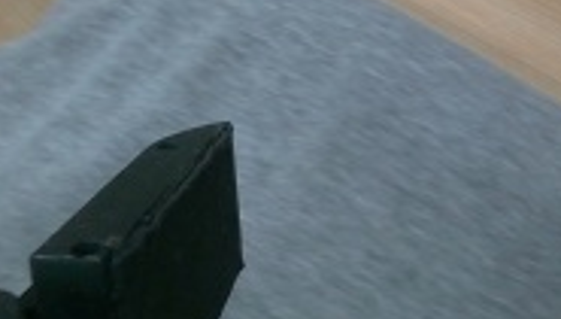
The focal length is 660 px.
I'd like to know the distance between the grey fabric near [386, 256] and point [486, 247]. Reply in plain English. -> A string stretched from the grey fabric near [386, 256] to point [486, 247] would measure 26 mm.
In this picture, how far from the camera is the grey fabric near [386, 256]? Reply in plain English. -> From the viewpoint of this photo, the grey fabric near [386, 256] is 170 mm away.
How far into the scene is point [34, 317], counting from the camera? Reply in plain English. -> Point [34, 317] is at a depth of 69 mm.
What distance separates point [510, 214] from the camera? Reply in plain English. -> The z-distance from the camera to point [510, 214] is 166 mm.
What's the camera depth reading for point [486, 247]? Reply in plain English. -> Relative to the camera, point [486, 247] sits at a depth of 164 mm.
Compute the depth of point [453, 47] in camera coordinates. Reply in plain English. -> In camera coordinates, point [453, 47] has a depth of 187 mm.
From this vantage point, how far off is point [7, 110]? Reply in plain English. -> The distance from the camera to point [7, 110] is 211 mm.
